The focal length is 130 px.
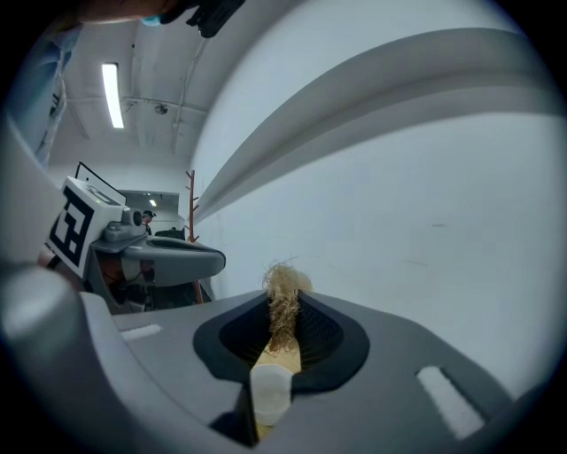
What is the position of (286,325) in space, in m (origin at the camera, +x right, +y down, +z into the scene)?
(0.001, 0.079, 0.088)

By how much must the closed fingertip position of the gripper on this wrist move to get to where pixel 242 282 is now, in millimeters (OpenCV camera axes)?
(-295, 366, 774)

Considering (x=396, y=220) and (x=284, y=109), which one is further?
(x=284, y=109)

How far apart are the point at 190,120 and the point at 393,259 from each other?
2998mm

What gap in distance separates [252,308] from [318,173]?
45.0 cm

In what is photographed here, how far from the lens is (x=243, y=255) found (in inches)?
33.49

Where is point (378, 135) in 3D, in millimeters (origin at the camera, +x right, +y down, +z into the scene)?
(260, -244, 284)

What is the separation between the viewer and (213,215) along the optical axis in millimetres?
1323

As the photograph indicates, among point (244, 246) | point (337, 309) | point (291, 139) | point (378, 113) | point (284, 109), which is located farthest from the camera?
point (244, 246)

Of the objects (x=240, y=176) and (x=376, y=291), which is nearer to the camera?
(x=376, y=291)

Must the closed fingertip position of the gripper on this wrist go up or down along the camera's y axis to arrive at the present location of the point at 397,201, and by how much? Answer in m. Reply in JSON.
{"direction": "up", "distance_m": 0.107}

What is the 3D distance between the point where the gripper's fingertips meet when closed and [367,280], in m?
0.343

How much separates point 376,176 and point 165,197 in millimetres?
5988

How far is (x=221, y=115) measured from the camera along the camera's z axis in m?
0.871

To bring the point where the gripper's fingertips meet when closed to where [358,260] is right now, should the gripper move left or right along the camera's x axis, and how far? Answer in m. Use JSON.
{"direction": "right", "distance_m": 0.218}

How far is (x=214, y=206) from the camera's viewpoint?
130.3cm

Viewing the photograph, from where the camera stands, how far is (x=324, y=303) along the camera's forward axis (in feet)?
0.252

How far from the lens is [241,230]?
855mm

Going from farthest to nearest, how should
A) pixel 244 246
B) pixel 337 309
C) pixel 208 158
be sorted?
1. pixel 208 158
2. pixel 244 246
3. pixel 337 309

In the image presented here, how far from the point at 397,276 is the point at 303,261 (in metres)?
0.314

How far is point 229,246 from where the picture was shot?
1.013 m

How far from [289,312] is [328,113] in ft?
1.795

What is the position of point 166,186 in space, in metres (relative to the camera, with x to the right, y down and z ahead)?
(-2.804, -0.876, 2.513)

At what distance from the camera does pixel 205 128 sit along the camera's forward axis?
54.82 inches

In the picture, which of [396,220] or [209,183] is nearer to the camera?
[396,220]

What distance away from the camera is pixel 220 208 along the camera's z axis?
1168 millimetres

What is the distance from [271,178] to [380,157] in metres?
0.463
